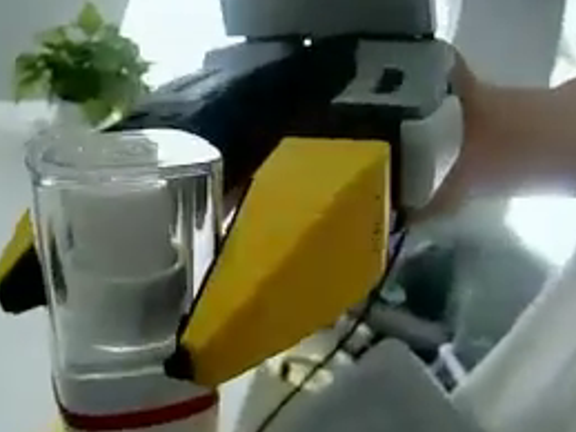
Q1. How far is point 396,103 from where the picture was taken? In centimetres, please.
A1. 9.9 centimetres.

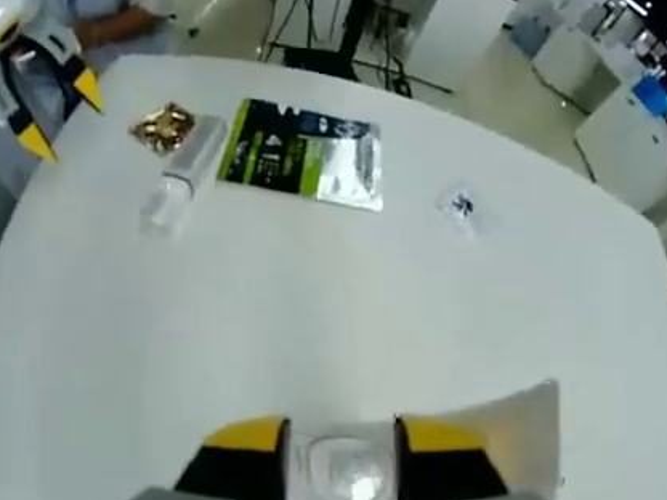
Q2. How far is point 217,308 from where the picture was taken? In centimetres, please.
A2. 24.0 centimetres.

